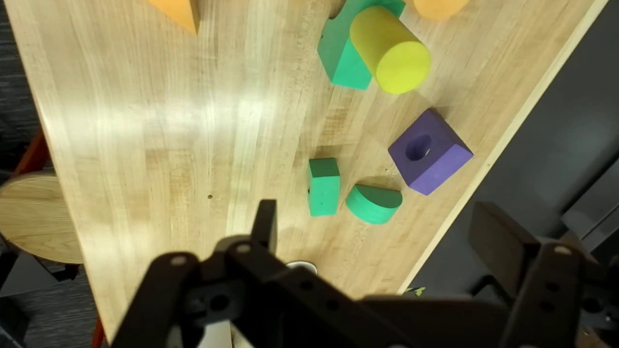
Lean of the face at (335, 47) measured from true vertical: 0 degrees
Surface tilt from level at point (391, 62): 5 degrees
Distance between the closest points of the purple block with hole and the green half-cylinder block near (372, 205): 6.2 centimetres
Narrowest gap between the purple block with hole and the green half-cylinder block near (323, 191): 7.2 centimetres
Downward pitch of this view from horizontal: 48 degrees
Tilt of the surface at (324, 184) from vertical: 88 degrees
